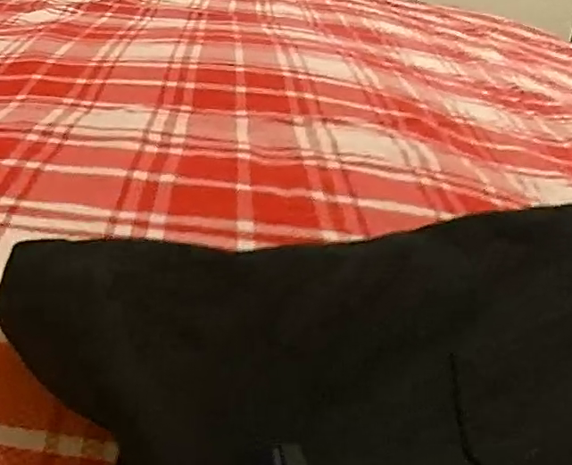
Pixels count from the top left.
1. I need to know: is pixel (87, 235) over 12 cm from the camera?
yep
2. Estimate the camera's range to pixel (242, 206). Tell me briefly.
About 26.6 cm.
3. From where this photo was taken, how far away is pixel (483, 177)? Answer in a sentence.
Pixel (483, 177) sits about 36.8 cm away.
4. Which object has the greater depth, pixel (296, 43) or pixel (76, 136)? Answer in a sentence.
Pixel (296, 43) is further away.
